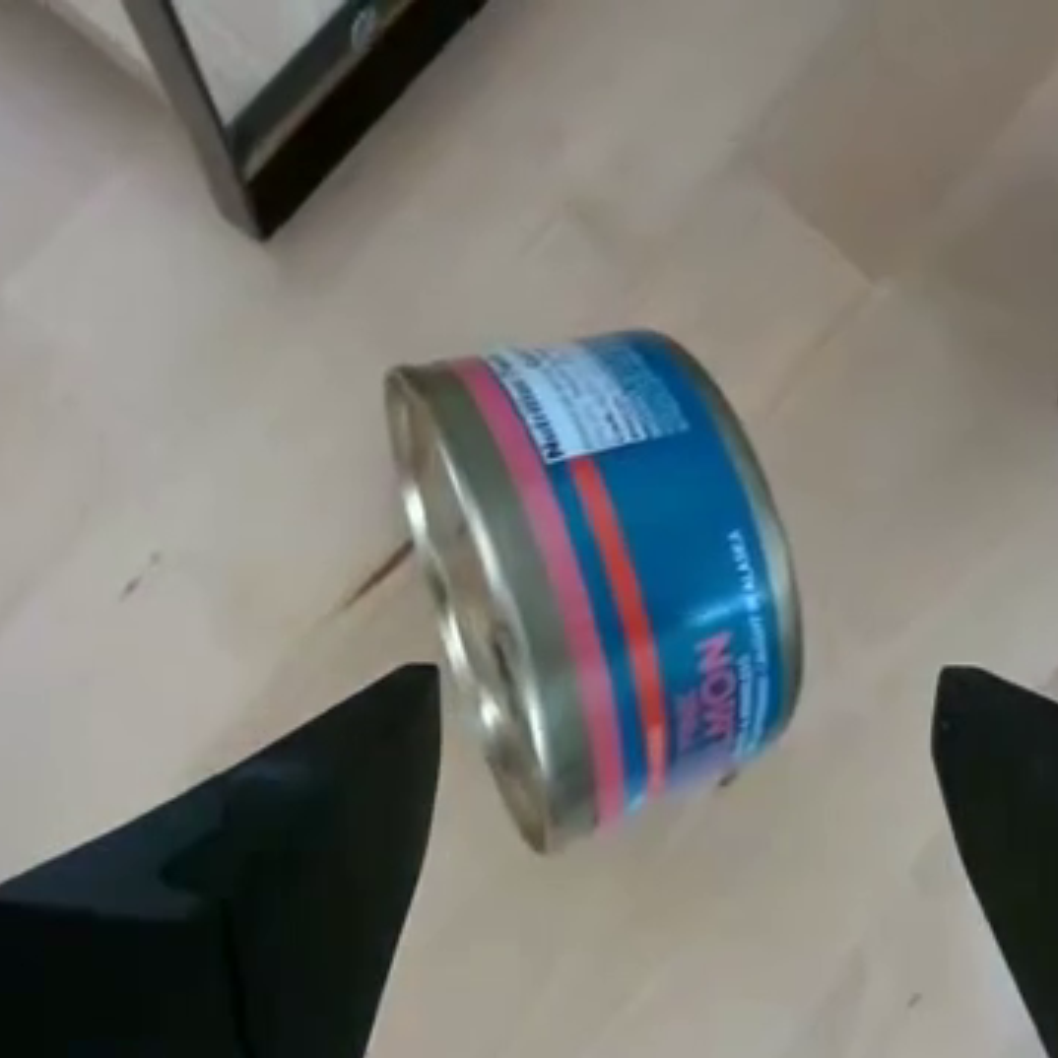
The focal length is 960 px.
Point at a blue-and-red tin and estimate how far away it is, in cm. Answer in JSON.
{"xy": [607, 580], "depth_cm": 12.8}
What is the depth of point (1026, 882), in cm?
7.9
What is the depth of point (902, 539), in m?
0.226
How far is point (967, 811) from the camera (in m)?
0.089
